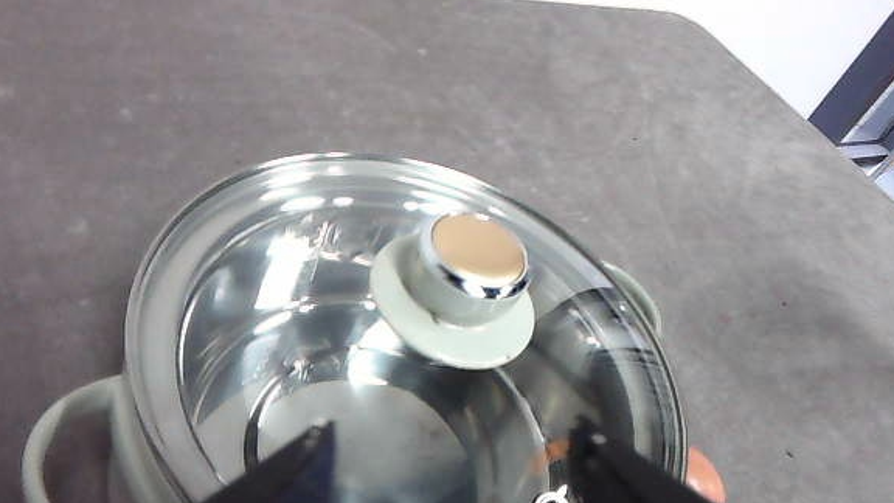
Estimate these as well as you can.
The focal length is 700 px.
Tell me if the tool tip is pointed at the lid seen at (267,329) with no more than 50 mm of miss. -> No
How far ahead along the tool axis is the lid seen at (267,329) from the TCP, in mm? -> Close to 208 mm.
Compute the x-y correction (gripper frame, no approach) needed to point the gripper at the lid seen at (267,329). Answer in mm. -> You'd move 93 mm left and 65 mm down.
